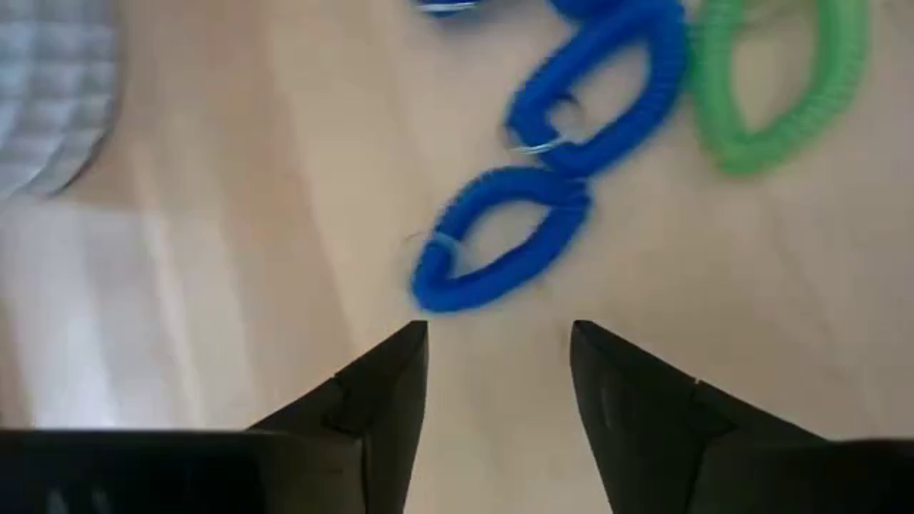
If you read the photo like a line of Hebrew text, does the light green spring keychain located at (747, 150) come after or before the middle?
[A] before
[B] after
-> A
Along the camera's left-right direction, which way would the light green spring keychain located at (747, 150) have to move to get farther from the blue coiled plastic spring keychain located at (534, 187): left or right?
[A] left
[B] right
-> B
